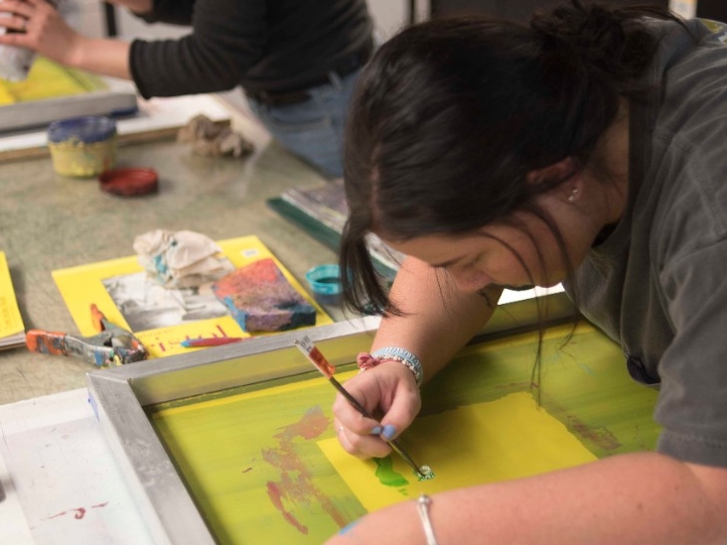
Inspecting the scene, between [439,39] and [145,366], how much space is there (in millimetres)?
537

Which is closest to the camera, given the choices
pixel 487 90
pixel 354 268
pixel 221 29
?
pixel 487 90

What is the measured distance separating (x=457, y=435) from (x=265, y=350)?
0.83 ft

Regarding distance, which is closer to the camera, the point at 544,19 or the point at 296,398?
the point at 544,19

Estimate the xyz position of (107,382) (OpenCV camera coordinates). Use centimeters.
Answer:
(-28, 12, 122)

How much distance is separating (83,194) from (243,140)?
0.35 m

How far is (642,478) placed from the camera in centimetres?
89

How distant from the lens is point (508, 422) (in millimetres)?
1194

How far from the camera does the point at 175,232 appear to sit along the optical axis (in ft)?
5.65

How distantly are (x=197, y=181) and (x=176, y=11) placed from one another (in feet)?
1.85

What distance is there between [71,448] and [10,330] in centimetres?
36

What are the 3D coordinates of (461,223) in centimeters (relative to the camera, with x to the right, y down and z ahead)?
(8, -4, 92)

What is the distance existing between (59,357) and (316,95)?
0.94 m

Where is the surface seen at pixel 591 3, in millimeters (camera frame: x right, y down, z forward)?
(214, -252, 1046)

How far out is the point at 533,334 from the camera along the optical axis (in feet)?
4.57

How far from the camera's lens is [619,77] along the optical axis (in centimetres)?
97

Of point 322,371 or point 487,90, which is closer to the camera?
point 487,90

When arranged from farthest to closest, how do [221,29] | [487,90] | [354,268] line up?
1. [221,29]
2. [354,268]
3. [487,90]

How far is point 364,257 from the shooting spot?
45.5 inches

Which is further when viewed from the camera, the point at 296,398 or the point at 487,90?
the point at 296,398

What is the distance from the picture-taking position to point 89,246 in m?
1.80

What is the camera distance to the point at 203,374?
4.11ft

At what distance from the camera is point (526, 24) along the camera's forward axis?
0.99m
